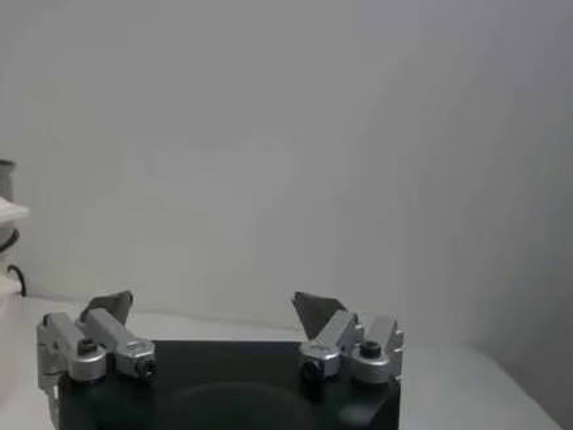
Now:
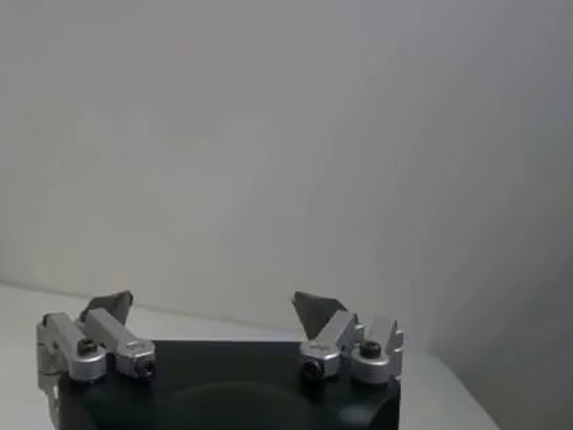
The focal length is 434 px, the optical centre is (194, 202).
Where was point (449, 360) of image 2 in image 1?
[493, 354]
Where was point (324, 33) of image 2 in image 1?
[348, 32]
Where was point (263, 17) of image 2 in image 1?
[285, 20]
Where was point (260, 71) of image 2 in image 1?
[285, 73]
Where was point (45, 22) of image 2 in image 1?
[68, 38]
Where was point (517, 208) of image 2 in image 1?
[557, 197]
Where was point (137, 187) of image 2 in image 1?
[168, 195]
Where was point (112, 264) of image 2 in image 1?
[147, 273]
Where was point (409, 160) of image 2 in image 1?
[441, 154]
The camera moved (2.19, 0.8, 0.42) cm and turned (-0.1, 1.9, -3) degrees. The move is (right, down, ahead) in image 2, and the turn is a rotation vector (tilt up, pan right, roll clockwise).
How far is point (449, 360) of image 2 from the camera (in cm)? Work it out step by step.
Same point in image 1: (493, 354)
Lens distortion: small
With the camera's turn undone = (493, 354) rotated by (0.1, -1.9, 3) degrees = (464, 365)
Disparity in x = 464 - 449 = 15 px
Pixels from centre = 464 - 194 = 270 px
Depth = (focal length * move right - pixels from centre * move ahead) / disparity = (434 * 2.19 - 270 * 0.42) / 15 = (950.46 - 113.4) / 15 = 837.06 / 15 = 55.8 cm
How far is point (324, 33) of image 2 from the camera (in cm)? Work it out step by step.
Same point in image 1: (348, 32)
Lens distortion: small
With the camera's turn undone = (348, 32) rotated by (0.1, -1.9, 3) degrees = (341, 41)
Disparity in x = 341 - 324 = 17 px
Pixels from centre = 341 - 194 = 147 px
Depth = (focal length * move right - pixels from centre * move ahead) / disparity = (434 * 2.19 - 147 * 0.42) / 17 = (950.46 - 61.74) / 17 = 888.72 / 17 = 52.3 cm
